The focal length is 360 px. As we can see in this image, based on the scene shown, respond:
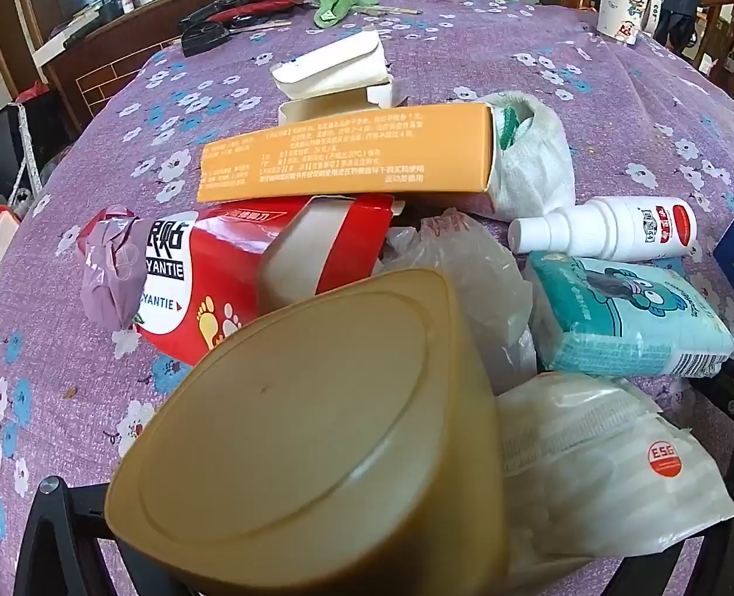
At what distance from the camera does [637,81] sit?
10.07 inches

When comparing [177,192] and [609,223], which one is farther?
[177,192]

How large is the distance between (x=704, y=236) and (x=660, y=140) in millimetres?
109

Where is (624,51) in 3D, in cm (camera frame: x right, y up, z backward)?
(35.2, 35.0, -31.6)

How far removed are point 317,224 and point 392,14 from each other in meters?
0.463

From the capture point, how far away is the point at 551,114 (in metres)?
0.121

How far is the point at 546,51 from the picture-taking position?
0.955ft

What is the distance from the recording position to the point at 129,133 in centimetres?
24.6

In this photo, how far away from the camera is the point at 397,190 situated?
89 mm

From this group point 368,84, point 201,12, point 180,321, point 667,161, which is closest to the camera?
point 180,321

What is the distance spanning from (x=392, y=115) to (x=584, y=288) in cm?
7.7

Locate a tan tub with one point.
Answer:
(309, 452)

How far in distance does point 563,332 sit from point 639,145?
21.3 centimetres

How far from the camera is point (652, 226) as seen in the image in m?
0.115

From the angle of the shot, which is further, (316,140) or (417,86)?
(417,86)

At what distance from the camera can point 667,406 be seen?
0.099 m

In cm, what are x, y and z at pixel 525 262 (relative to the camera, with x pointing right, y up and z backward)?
(6.0, 1.3, -12.6)

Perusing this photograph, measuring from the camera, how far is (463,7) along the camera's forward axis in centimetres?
40.0
